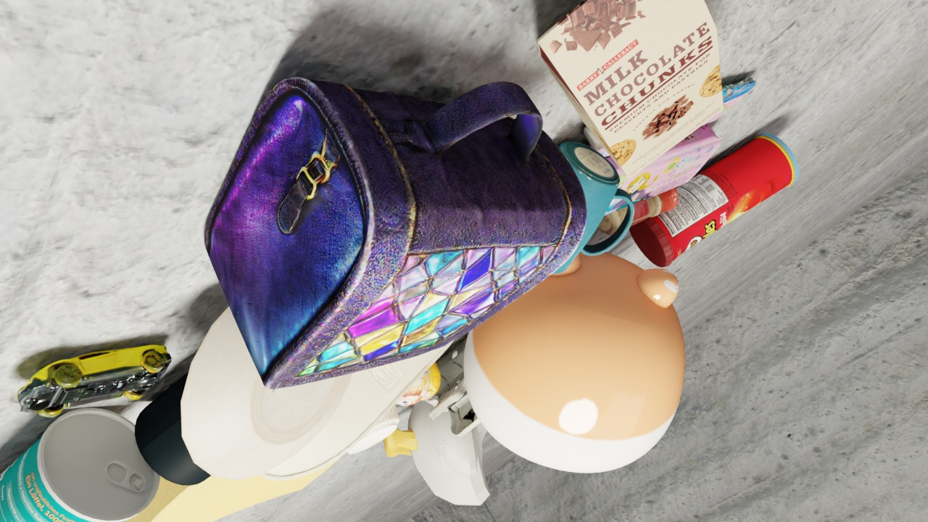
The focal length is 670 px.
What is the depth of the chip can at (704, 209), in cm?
88.9
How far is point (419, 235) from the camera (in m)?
0.368
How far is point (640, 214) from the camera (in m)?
0.790
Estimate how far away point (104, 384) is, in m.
0.473
